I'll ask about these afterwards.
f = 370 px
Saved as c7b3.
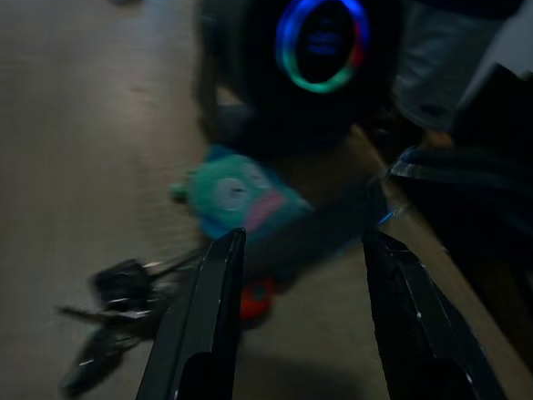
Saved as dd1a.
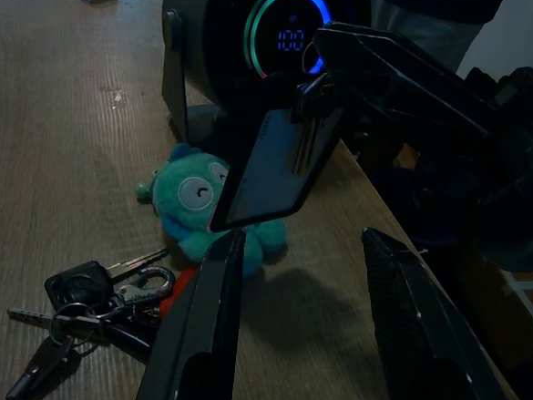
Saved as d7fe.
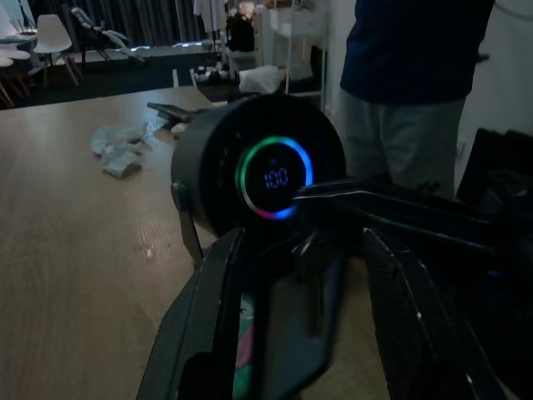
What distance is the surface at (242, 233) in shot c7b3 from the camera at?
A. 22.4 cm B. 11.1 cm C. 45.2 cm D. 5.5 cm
B.

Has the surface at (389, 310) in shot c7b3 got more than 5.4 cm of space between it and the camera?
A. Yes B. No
A.

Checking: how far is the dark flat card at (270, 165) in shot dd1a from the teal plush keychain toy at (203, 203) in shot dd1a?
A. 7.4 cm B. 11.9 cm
A.

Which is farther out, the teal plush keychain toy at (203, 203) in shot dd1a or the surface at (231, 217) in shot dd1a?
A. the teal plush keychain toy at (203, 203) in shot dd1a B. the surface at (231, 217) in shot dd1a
A.

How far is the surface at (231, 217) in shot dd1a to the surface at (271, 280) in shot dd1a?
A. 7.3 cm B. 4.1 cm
A.

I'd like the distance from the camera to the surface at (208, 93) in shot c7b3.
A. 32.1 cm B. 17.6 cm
A.

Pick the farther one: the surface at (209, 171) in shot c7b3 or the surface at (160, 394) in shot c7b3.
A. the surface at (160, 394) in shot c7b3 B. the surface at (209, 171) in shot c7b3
B.

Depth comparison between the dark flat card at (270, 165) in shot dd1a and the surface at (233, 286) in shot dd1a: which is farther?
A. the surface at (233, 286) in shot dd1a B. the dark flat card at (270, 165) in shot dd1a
B.

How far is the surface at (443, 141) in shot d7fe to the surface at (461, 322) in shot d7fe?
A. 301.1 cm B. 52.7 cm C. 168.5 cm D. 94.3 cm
D.

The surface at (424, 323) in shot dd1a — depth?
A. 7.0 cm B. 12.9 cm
A.

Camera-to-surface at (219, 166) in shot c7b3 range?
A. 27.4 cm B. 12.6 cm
A.

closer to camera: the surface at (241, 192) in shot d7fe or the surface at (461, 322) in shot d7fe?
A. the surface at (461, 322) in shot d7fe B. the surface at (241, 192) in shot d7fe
A.

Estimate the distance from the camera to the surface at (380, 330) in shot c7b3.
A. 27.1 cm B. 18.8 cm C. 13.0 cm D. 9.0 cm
D.

